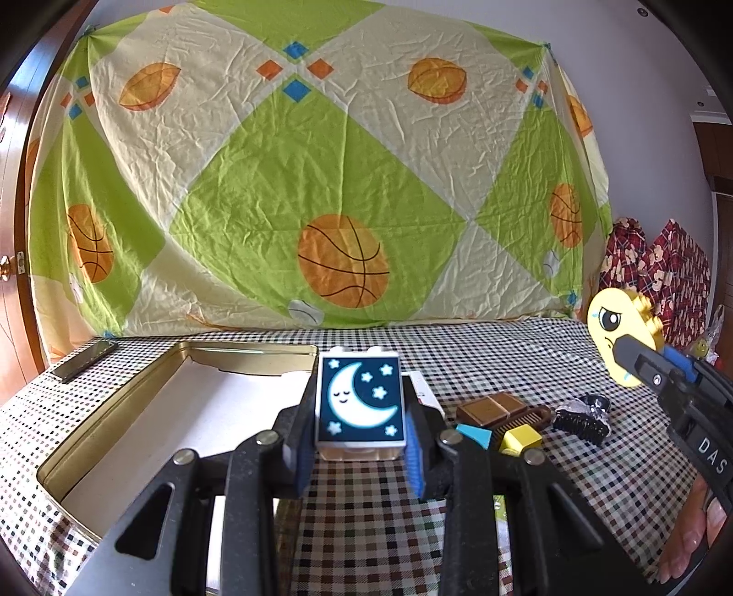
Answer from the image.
Q1. Give me the depth of the spot at [429, 493]. [cm]
A1. 6.6 cm.

Q2. Of the spot at [197, 356] and the spot at [415, 345], which one is farther from the camera?
A2. The spot at [415, 345].

Q3. The spot at [500, 438] — depth? [cm]
A3. 21.7 cm.

Q4. In this picture, how far from the camera is the spot at [251, 87]? [cm]
A4. 33.4 cm.

Q5. How much distance separates the camera from the spot at [237, 171]? [cm]
A5. 37.7 cm.

Q6. I'd like the distance from the camera to the spot at [577, 240]. [cm]
A6. 52.5 cm.

Q7. If you stretched a string from the spot at [577, 240] straight to the spot at [500, 438], how long would it be? [cm]
A7. 59.7 cm.

